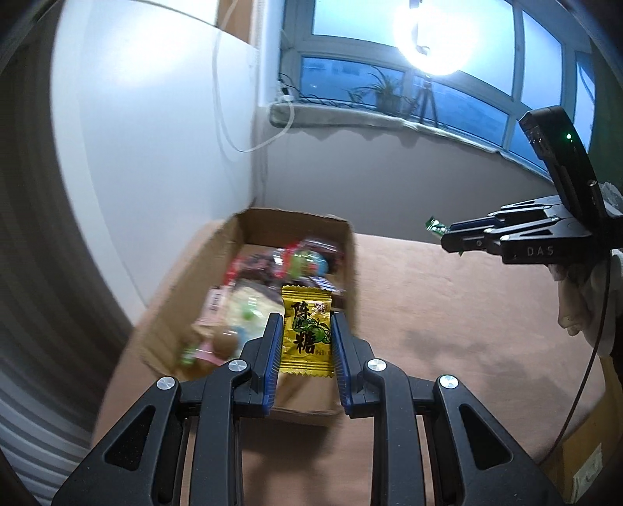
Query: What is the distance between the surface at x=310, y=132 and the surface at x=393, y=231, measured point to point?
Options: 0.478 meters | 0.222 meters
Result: 0.478 meters
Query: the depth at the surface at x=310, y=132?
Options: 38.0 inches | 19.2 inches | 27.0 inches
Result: 27.0 inches
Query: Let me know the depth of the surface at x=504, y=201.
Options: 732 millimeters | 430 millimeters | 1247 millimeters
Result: 732 millimeters
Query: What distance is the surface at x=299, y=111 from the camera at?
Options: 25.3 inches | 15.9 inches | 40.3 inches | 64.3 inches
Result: 25.3 inches
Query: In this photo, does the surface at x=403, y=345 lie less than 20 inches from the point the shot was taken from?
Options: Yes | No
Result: Yes
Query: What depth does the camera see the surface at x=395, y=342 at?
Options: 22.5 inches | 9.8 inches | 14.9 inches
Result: 9.8 inches
